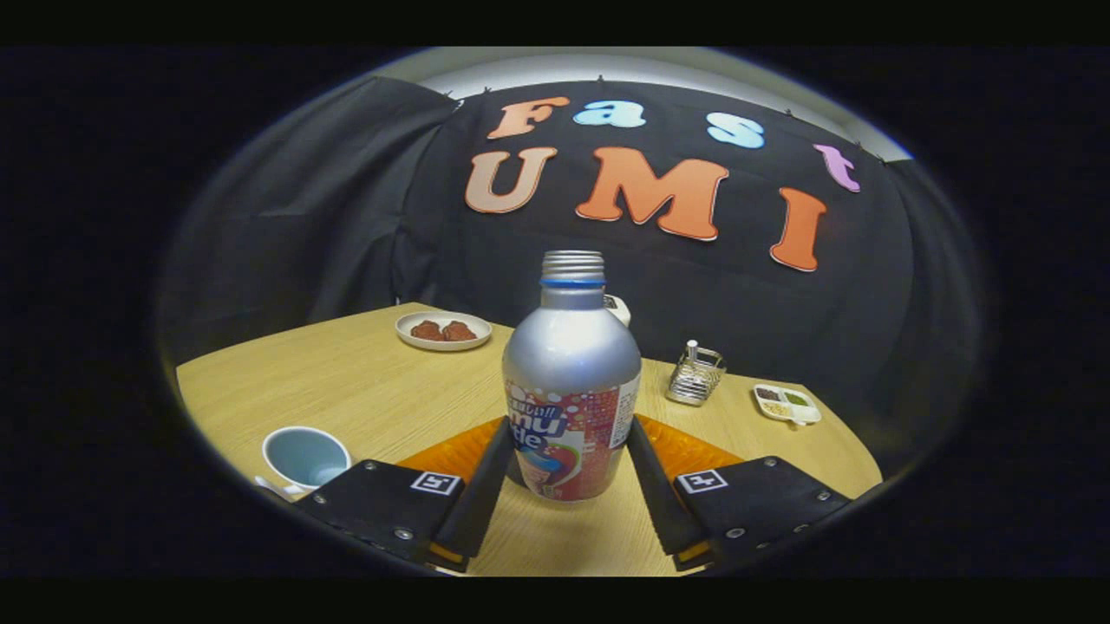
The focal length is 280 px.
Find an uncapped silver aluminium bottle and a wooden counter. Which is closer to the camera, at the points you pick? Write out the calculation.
Uncapped silver aluminium bottle: pixel (571, 381), depth: about 10.6 cm
Wooden counter: pixel (347, 390), depth: about 28.7 cm
Depths: 10.6 < 28.7
Answer: uncapped silver aluminium bottle
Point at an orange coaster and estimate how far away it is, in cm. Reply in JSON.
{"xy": [685, 451], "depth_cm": 10.0}
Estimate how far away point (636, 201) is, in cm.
64.5
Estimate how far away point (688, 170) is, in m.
0.576
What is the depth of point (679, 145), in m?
0.563
